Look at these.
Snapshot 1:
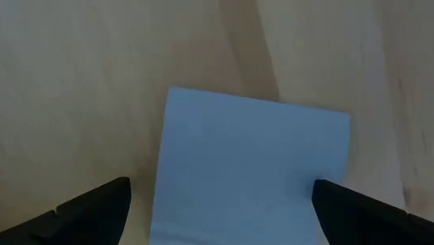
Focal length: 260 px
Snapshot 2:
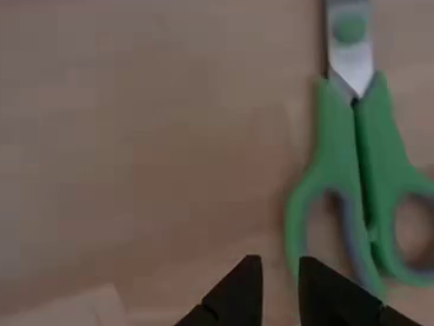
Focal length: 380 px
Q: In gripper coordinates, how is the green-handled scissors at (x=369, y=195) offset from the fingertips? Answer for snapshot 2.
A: right: 1.4 in, up: 0.4 in, forward: 1.7 in
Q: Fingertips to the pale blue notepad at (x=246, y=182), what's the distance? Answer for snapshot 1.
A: 0.4 in
